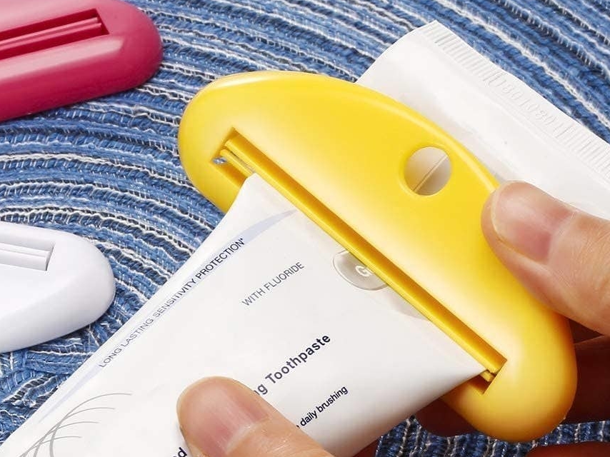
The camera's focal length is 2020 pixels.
What depth would a depth sensor at the camera report for the yellow toothpaste squeezer seen at (393, 223)? Tell me briefly. Depth: 366 mm.
Depth estimate for point (548, 310), please. Tell me briefly. Roughly 361 mm from the viewpoint.
Any idea how far point (99, 109) is from the white toothpaste tube seen at (128, 453)? Tell me briefly. 129 mm
Point (99, 109) — depth? Tell me briefly. 459 mm from the camera.
What depth does the camera see the white toothpaste tube seen at (128, 453) at? Tell me briefly. Depth: 356 mm.
